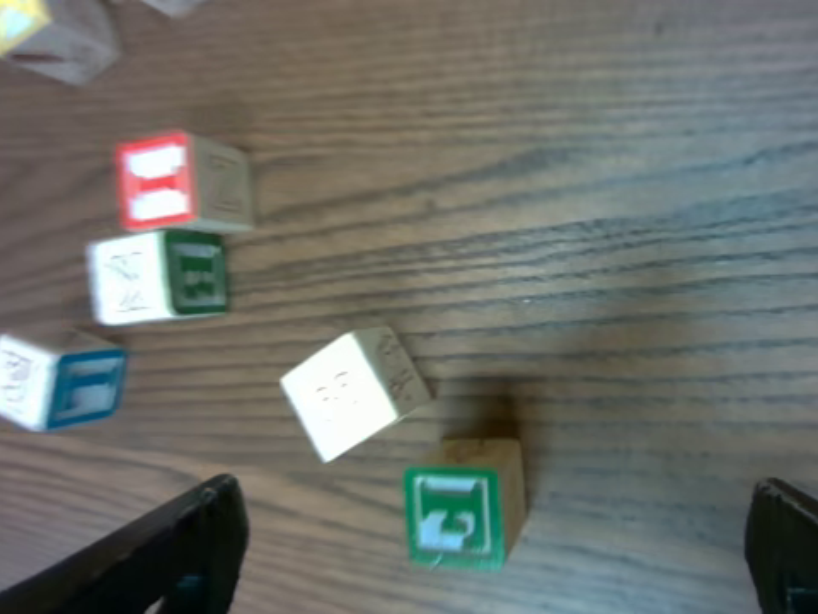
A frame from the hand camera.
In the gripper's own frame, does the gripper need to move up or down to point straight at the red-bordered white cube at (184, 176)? Up
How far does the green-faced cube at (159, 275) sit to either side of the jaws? 112 mm left
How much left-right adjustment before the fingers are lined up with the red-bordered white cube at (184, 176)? 101 mm left
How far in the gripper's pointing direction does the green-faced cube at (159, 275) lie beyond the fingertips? About 98 mm
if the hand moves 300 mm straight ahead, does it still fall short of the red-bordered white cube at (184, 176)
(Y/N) N
